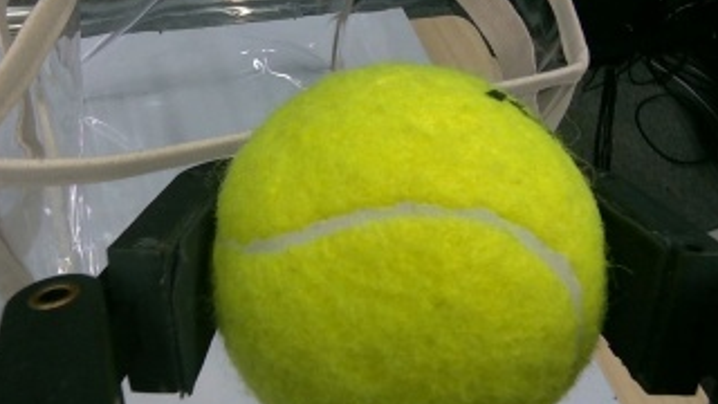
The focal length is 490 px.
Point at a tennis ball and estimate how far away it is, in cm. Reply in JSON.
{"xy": [409, 270], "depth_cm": 6.0}
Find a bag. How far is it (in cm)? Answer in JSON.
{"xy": [198, 14], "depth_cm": 43.9}
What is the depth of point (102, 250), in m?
0.325
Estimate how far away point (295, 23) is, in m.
0.468
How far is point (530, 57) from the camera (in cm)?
27.6
